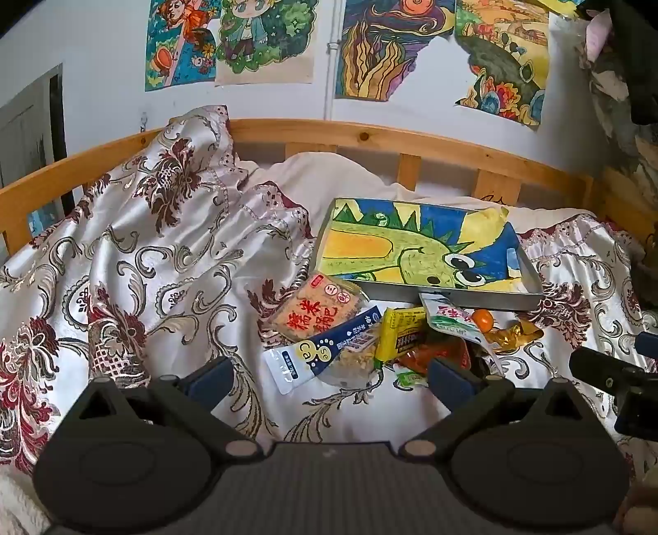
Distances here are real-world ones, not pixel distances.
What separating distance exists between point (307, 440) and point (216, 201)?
415mm

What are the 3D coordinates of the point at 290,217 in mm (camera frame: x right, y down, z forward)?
(-68, -114, 500)

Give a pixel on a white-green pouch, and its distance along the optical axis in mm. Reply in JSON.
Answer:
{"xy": [450, 319], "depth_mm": 286}

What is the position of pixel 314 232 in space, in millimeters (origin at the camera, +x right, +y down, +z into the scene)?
(-31, -101, 573)

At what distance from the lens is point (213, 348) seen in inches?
10.83

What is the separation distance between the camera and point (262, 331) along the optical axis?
1.159 feet

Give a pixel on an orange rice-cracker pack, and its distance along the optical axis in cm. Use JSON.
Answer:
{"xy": [317, 310], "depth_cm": 36.3}

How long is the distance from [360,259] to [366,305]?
12.5 cm

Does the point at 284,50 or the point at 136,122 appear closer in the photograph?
the point at 284,50

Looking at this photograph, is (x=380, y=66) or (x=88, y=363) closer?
(x=88, y=363)

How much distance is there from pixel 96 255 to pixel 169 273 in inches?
5.31

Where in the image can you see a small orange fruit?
[482, 319]

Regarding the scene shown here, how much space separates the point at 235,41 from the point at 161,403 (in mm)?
827

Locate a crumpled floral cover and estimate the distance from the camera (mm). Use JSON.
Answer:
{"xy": [144, 247], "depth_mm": 362}

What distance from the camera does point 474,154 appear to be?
587 mm

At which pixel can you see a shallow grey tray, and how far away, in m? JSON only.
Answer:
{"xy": [473, 297], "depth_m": 0.395}

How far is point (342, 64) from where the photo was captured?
574 mm

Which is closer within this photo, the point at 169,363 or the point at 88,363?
the point at 88,363

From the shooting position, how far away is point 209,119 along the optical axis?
0.507m

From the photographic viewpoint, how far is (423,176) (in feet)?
2.160

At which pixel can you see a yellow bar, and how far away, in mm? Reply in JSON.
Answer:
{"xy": [401, 336], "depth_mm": 297}

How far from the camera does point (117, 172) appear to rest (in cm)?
41.0

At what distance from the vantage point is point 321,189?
0.594 meters
